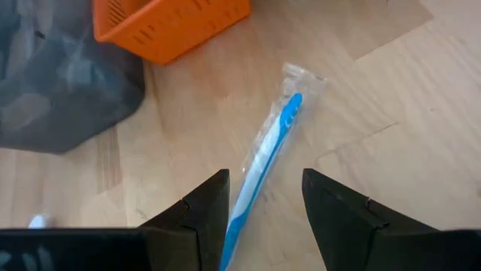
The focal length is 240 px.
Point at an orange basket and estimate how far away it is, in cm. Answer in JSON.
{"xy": [169, 22], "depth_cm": 16.4}
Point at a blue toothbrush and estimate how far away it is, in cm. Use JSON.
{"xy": [264, 162], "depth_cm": 14.2}
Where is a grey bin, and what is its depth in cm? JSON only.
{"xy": [52, 83], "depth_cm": 15.1}
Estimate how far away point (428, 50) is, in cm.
13.3
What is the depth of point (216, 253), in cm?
7.7
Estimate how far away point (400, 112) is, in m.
0.129
